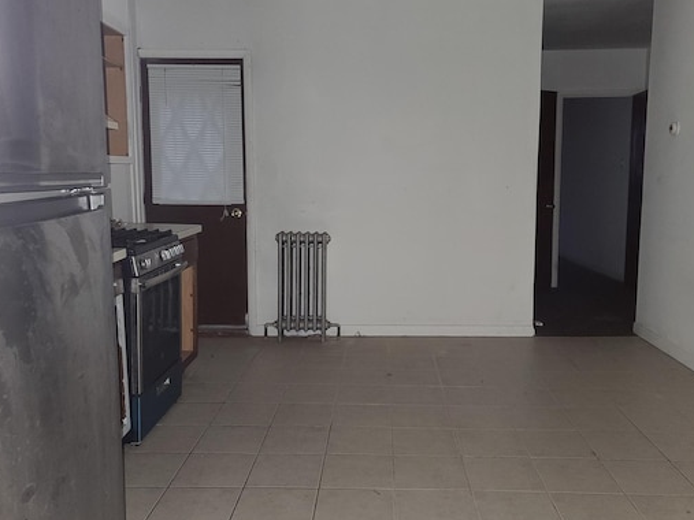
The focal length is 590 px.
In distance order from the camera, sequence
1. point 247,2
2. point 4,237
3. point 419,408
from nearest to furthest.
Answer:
point 4,237 → point 419,408 → point 247,2

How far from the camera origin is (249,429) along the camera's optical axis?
3012 millimetres

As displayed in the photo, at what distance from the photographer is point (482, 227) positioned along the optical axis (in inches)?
181

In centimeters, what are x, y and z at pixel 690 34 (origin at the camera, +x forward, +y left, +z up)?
(384, -230, 151)

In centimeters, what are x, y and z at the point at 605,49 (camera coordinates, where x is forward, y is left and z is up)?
(617, -277, 225)

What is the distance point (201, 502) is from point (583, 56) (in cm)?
589

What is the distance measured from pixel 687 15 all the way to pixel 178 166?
381cm

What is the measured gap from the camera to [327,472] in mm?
2546

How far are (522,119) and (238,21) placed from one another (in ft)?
7.53

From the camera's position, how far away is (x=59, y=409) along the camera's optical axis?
128 centimetres

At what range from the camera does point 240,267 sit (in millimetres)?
4718

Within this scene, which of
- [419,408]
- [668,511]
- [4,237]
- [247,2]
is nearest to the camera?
[4,237]

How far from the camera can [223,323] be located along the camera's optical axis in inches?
188

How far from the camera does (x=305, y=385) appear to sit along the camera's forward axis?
363 centimetres

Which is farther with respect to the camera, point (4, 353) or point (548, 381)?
point (548, 381)

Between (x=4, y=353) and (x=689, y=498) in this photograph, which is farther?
(x=689, y=498)

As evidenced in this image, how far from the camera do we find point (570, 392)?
3.46 m

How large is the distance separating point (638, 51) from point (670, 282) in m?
3.21

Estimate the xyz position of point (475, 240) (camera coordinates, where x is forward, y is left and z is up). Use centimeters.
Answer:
(460, -102, 16)

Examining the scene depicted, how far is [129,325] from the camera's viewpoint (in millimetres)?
2667

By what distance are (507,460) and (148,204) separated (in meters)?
3.36

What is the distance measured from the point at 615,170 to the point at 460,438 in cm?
582
